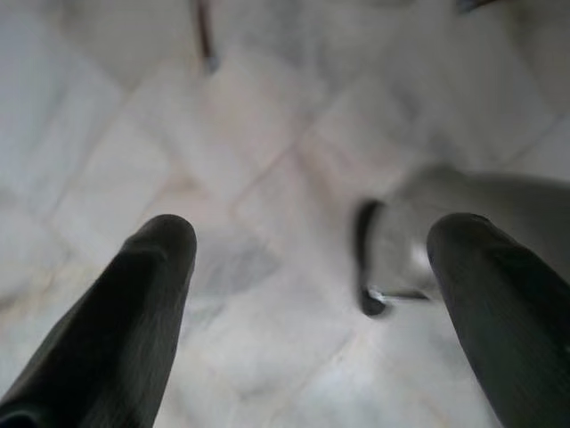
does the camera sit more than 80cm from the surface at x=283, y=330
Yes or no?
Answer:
no
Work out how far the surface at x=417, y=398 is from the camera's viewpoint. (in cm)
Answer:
62.8cm
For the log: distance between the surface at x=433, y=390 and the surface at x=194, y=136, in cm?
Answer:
59.9cm
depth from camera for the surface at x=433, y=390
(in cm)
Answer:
62.6cm
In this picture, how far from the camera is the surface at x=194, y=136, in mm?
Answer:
628mm
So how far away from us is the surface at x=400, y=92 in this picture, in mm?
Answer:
597mm
